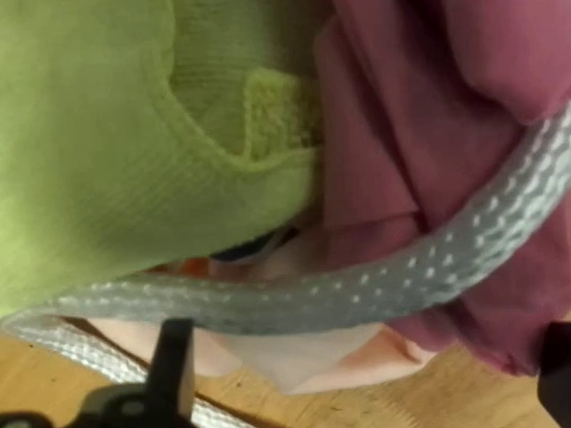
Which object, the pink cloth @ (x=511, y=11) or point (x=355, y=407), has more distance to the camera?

point (x=355, y=407)

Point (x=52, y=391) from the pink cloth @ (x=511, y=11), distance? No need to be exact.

0.26m

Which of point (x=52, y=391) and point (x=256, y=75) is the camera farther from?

point (x=52, y=391)

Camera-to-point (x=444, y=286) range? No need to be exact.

0.14m

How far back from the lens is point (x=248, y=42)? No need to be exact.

0.15m

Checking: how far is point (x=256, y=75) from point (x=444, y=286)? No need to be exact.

0.06m

